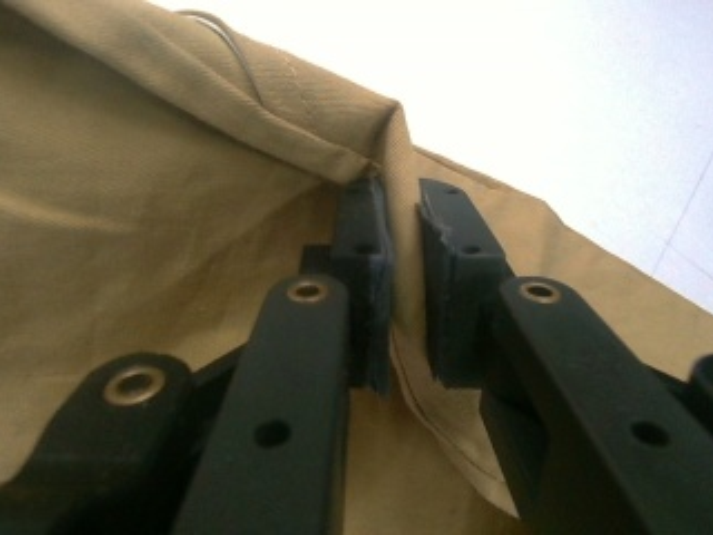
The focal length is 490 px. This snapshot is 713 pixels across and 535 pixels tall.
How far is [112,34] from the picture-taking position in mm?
112

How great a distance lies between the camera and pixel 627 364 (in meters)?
0.062

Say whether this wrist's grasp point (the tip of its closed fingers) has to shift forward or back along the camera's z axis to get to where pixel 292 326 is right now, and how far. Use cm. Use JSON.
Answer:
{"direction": "back", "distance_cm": 3.5}

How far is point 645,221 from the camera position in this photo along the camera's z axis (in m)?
0.222

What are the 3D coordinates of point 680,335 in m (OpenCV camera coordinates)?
(0.132, 0.028, 0.194)

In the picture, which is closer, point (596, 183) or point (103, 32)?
point (103, 32)

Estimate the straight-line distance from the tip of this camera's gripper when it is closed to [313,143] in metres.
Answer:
0.040

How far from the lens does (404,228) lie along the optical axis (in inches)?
4.24

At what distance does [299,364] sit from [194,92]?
8.7cm

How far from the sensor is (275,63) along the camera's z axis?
124mm

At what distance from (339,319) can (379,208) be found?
4.3 centimetres

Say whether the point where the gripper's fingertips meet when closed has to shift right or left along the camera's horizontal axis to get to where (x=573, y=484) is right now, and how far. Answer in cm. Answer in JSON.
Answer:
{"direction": "right", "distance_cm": 1.9}

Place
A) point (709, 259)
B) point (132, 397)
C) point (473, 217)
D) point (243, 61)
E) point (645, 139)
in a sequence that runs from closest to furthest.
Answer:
point (132, 397)
point (473, 217)
point (243, 61)
point (709, 259)
point (645, 139)

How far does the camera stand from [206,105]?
0.406ft

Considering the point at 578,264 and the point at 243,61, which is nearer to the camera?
the point at 243,61

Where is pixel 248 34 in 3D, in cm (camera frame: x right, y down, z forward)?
(-4.8, -10.4, 21.6)

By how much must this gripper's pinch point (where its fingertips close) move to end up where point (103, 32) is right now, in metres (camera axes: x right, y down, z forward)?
(-0.064, -0.049, 0.004)

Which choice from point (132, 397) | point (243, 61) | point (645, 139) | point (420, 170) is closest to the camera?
point (132, 397)

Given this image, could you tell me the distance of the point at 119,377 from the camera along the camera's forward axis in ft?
0.215

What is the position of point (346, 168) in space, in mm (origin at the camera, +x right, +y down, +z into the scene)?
(-3, -27, 133)

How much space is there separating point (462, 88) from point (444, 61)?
1.8 cm

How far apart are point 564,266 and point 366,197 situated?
0.114 metres

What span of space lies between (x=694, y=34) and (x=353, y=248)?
0.332m

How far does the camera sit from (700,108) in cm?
27.0

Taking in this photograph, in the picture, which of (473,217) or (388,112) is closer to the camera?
(473,217)

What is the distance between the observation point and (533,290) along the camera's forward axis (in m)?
0.081

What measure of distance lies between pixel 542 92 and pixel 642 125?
0.058 m
